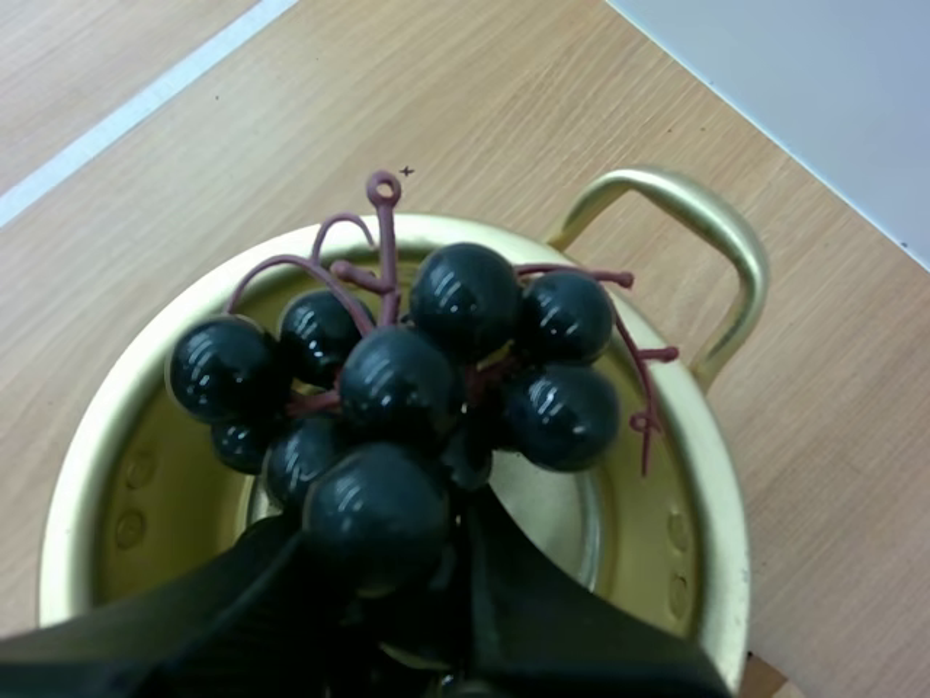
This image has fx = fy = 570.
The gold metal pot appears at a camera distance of fifteen centimetres.
